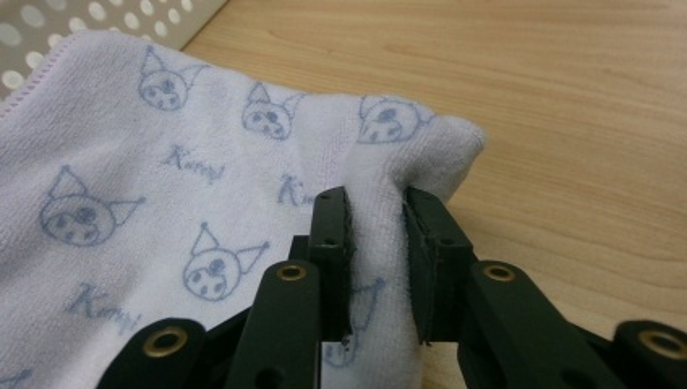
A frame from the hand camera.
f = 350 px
Q: Tell me how much more distant the spot at pixel (93, 55) is than the spot at pixel (310, 276). Give it in inches. A rough figure will do.
A: around 2 in
Q: depth of the spot at pixel (76, 99)
Give it in inches. A rough figure will do.
A: around 5 in
Q: Identify the one closer to the camera: the spot at pixel (255, 201) or the spot at pixel (454, 106).
A: the spot at pixel (255, 201)
Q: distance from camera to the spot at pixel (166, 232), in inches? A rough figure will do.
A: around 4 in
